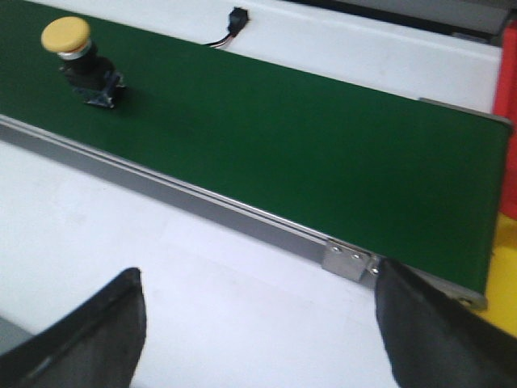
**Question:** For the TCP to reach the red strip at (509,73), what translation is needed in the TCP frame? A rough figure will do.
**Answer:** 25 cm right, 3 cm up, 32 cm forward

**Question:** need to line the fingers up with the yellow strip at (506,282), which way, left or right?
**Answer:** Right

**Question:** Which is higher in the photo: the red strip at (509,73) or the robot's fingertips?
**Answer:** The red strip at (509,73)

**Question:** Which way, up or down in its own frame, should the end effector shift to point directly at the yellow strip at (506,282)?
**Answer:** Down

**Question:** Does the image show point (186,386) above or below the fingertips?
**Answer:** Below

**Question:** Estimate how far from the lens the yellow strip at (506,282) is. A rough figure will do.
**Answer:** 34 cm

